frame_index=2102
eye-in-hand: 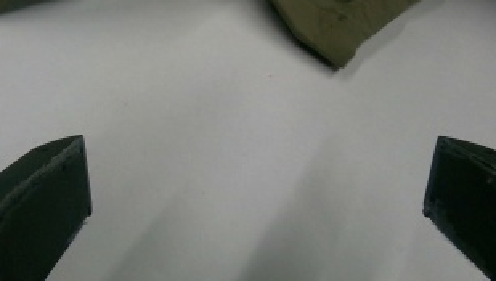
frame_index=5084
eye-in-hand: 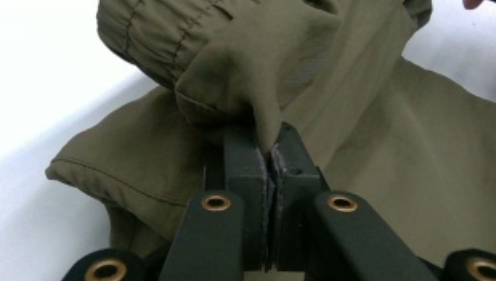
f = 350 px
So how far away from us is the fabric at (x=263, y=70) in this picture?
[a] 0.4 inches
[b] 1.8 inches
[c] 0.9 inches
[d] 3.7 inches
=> [d]
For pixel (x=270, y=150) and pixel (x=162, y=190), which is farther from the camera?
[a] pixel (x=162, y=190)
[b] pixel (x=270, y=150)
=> [a]
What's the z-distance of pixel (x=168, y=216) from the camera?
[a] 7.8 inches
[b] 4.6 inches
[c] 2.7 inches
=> [b]
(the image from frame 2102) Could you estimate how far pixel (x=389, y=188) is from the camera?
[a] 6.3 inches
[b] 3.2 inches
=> [a]
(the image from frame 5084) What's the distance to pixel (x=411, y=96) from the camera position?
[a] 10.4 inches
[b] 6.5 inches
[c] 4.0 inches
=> [a]
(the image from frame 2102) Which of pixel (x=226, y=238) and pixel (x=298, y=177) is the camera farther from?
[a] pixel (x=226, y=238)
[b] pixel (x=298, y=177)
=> [b]
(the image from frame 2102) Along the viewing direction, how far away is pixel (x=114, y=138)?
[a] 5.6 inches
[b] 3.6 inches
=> [a]
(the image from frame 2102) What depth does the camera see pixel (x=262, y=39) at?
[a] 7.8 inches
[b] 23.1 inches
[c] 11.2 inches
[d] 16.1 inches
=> [a]
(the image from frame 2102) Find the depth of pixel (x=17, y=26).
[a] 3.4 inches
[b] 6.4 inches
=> [b]
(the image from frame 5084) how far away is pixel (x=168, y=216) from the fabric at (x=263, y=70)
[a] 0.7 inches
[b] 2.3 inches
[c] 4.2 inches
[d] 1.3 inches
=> [b]
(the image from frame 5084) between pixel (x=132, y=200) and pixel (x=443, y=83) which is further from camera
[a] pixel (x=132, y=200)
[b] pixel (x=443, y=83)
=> [b]
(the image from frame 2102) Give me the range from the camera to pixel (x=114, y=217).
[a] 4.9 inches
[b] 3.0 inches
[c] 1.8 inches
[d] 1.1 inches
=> [a]
